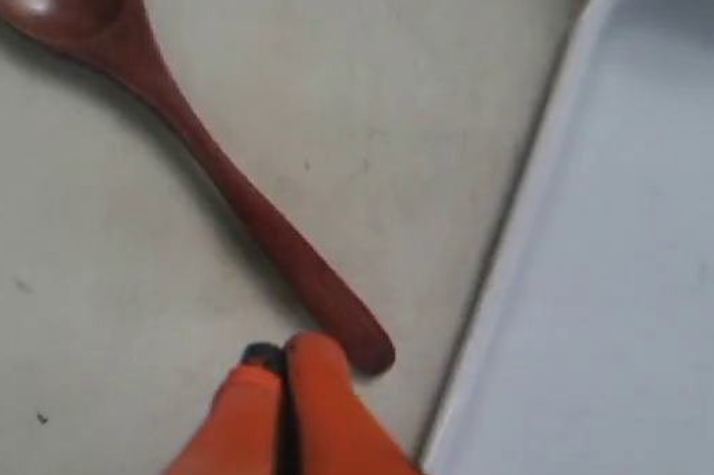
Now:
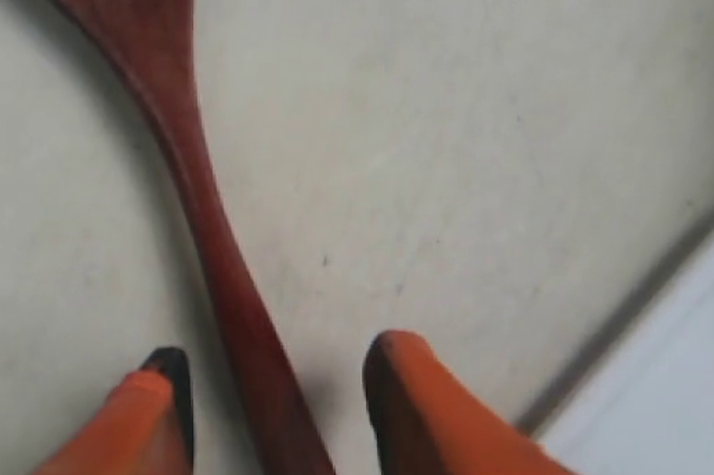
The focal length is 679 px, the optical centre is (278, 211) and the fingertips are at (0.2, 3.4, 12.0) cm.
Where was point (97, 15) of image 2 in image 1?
[95, 55]
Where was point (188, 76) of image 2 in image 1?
[162, 68]
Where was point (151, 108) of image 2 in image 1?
[148, 100]
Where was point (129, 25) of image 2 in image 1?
[115, 53]
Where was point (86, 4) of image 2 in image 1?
[86, 51]
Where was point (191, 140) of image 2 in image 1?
[180, 110]
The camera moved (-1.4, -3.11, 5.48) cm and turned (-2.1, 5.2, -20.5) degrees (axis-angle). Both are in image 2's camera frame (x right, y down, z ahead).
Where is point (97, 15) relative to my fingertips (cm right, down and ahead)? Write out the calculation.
Match in image 1: (95, 55)
Lens distortion: small
With the camera's turn undone = (95, 55) rotated by (2.1, -5.2, 20.5) degrees = (100, -43)
Disparity in y = -43 − 15 = -58 px
Pixels from centre = -43 − 211 = -254 px
Depth = (focal length × move down − pixels from centre × move ahead) / disparity = (679 × (-3.11) − (-254) × 5.48) / (-58) = (-2111.69 − (-1391.92)) / (-58) = -719.77 / (-58) = 12.4 cm
Right of the camera = (x − centre x) × depth / focal length = (97 − 278) × 12.4 / 679 = -3.3 cm
Down from the camera = (y − centre y) × depth / focal length = (15 − 211) × 12.4 / 679 = -3.6 cm
From the fingertips = (right, down, depth) − fingertips = (-3.3, -3.6, 12.4) − (0.2, 3.4, 12.0) = (-3.5, -7.0, 0.4) cm
Is that point where the fingertips would close? no
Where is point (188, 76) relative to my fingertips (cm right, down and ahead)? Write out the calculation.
Match in image 1: (162, 68)
Lens distortion: small
With the camera's turn undone = (162, 68) rotated by (2.1, -5.2, 20.5) degrees = (161, -4)
Disparity in y = -4 − 76 = -80 px
Pixels from centre = -4 − 211 = -215 px
Depth = (focal length × move down − pixels from centre × move ahead) / disparity = (679 × (-3.11) − (-215) × 5.48) / (-80) = (-2111.69 − (-1178.2)) / (-80) = -933.49 / (-80) = 11.7 cm
Right of the camera = (x − centre x) × depth / focal length = (188 − 278) × 11.7 / 679 = -1.6 cm
Down from the camera = (y − centre y) × depth / focal length = (76 − 211) × 11.7 / 679 = -2.3 cm
From the fingertips = (right, down, depth) − fingertips = (-1.6, -2.3, 11.7) − (0.2, 3.4, 12.0) = (-1.8, -5.7, -0.3) cm
Is that point where the fingertips would close? no
